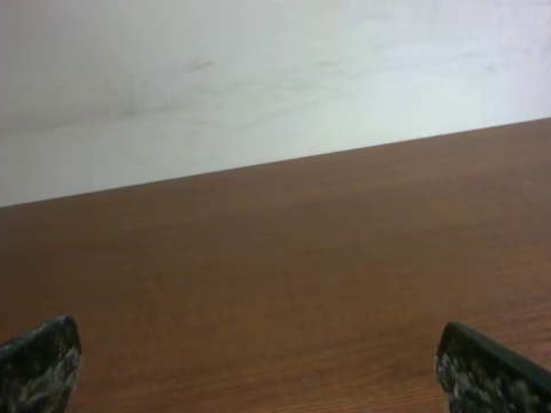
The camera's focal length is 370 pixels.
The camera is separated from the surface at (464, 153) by 568 mm.
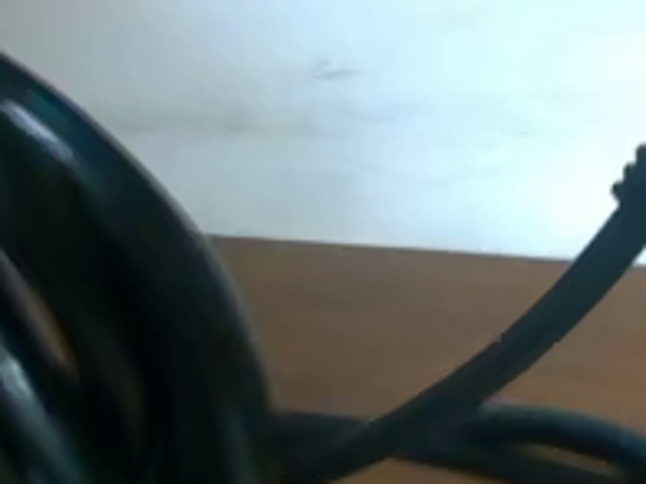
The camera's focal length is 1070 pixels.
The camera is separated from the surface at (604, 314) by 748 mm.
